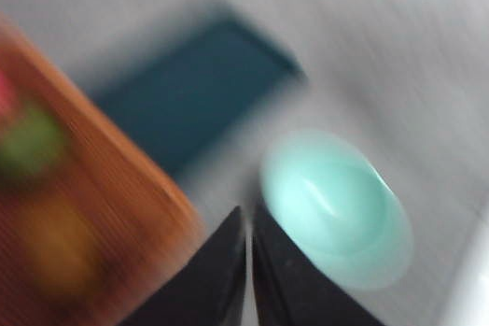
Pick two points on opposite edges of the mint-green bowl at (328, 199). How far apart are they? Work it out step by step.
True span ≈ 17.7 cm
Opposite edges: (282, 142), (395, 280)
Apparent span = √((395 - 282)² + (280 - 142)²) = 178 px
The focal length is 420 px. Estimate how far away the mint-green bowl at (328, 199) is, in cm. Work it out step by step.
Depth = focal length × true span / apparent span = 420 × 17.7 / 178 = 41.8 cm
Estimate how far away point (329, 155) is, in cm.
46.1
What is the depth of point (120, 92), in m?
0.473
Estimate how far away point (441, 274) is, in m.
0.419
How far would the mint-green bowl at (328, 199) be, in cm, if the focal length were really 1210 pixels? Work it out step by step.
Depth = focal length × true span / apparent span = 1210 × 17.7 / 178 = 120.3 cm
